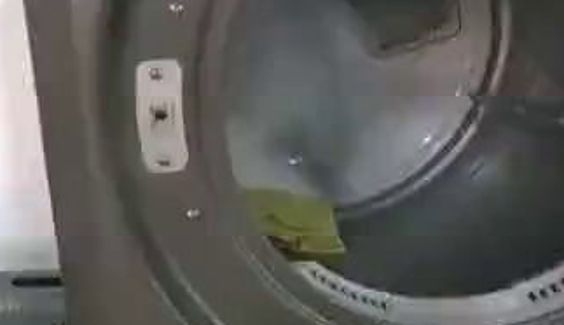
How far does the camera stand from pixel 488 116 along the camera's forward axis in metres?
0.076

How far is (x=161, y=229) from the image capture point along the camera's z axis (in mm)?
39

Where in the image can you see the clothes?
(297, 222)

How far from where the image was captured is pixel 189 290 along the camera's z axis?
0.134ft

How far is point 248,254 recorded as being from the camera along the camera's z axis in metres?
0.041
